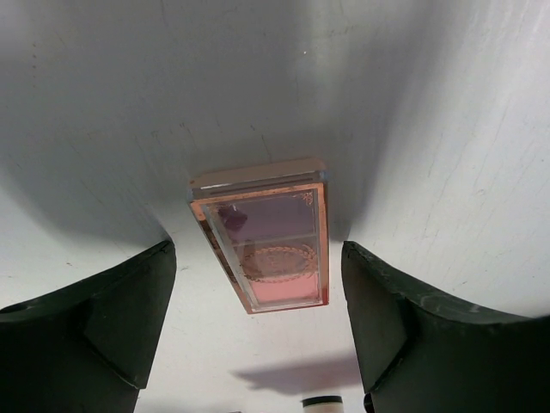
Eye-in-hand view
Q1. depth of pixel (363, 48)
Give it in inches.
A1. 3.3 inches

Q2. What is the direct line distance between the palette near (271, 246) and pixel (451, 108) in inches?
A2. 3.1 inches

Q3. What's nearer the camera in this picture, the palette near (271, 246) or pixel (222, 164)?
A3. pixel (222, 164)

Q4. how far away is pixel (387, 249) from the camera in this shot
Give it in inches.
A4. 6.4 inches

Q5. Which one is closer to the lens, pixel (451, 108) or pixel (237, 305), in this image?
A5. pixel (451, 108)

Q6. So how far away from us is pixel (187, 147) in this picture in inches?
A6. 4.1 inches

